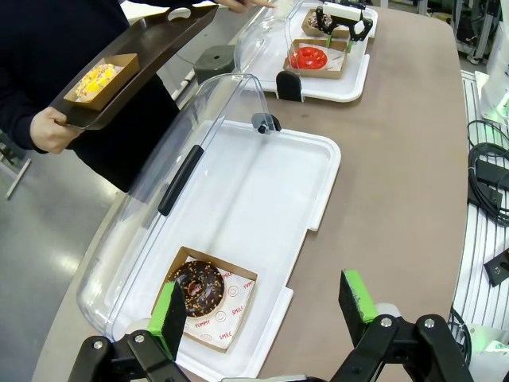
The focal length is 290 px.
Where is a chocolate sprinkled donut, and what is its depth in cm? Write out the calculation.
Position in the image: (198, 286)
Opposite edges: (187, 261), (212, 311)
Size in pixels = √((212 − 187)² + (311 − 261)²) = 56 px
Real size ≈ 8.7 cm
Distance from the camera = focal length × real size ÷ size in pixels = 290 × 8.7 ÷ 56 = 45.1 cm
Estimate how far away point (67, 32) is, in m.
0.46
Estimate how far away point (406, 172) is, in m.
0.47
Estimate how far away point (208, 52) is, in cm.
168.8
